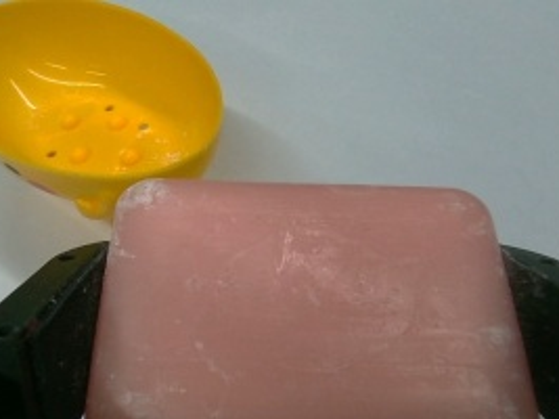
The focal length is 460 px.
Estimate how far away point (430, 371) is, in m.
0.07
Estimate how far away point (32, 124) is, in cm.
18.8
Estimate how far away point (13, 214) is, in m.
0.20
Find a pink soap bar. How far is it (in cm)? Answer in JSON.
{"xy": [308, 340], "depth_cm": 7.6}
